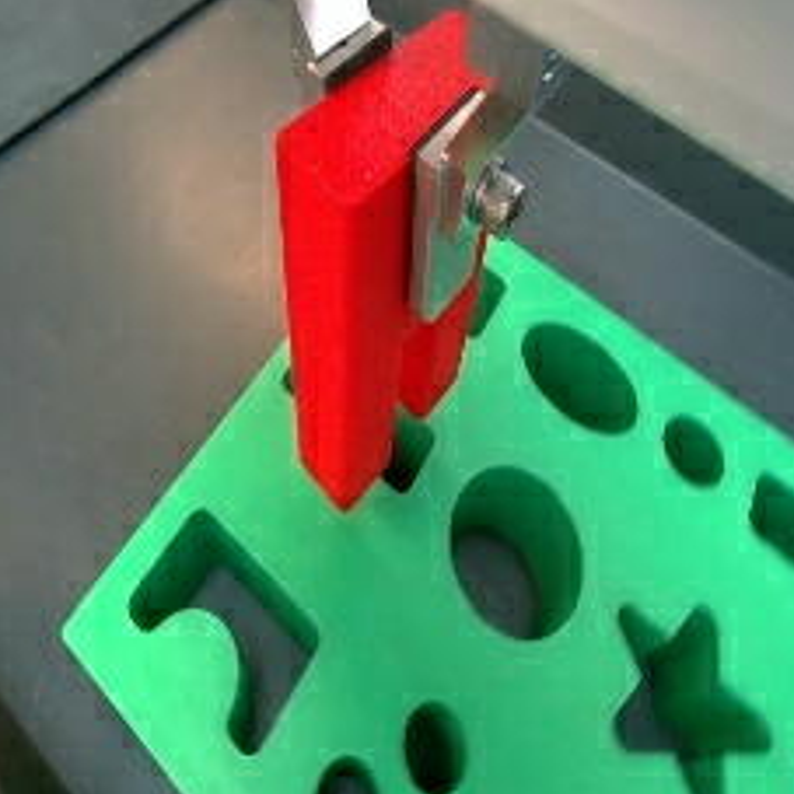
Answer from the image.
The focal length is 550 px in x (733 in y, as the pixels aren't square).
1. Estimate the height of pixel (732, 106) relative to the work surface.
around 0.216 meters
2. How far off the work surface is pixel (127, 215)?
around 0.000 meters
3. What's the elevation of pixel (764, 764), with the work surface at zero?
around 0.051 meters
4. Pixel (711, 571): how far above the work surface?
around 0.050 meters
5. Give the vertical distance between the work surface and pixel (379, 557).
around 0.050 meters
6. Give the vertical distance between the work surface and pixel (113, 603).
around 0.050 meters
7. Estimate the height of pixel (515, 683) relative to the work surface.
around 0.050 meters
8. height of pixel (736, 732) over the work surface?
around 0.038 meters
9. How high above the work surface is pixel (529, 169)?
around 0.000 meters
